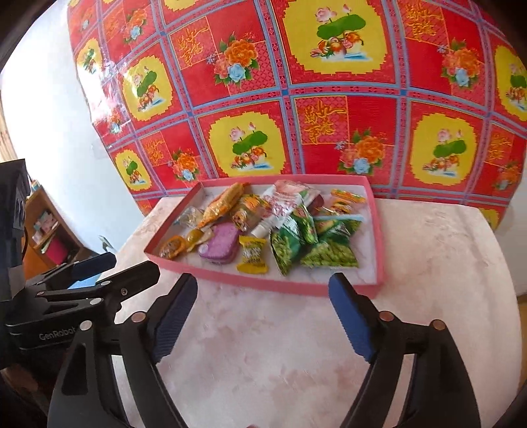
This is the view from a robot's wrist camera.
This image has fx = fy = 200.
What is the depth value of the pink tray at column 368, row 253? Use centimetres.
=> Roughly 20.1 centimetres.
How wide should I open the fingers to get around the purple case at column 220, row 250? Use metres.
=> It's about 0.037 metres across.
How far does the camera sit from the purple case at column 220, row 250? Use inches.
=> The purple case at column 220, row 250 sits about 9.1 inches away.
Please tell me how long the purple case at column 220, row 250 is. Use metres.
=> Somewhere around 0.055 metres.
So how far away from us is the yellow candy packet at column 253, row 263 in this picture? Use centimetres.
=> The depth is 21.4 centimetres.
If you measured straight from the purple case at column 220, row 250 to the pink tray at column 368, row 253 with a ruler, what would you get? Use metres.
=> Approximately 0.169 metres.
